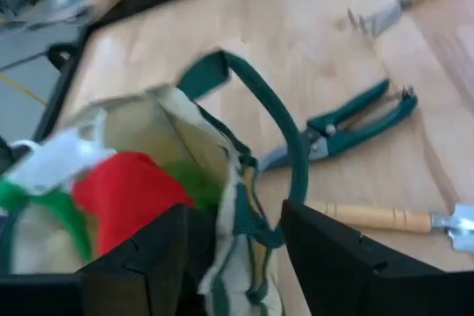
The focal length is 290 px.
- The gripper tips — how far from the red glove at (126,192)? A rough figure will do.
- Distance is 0.07 metres.
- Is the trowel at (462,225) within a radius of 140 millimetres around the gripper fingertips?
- Nope
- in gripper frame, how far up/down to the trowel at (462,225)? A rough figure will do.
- Move 0.06 metres down.
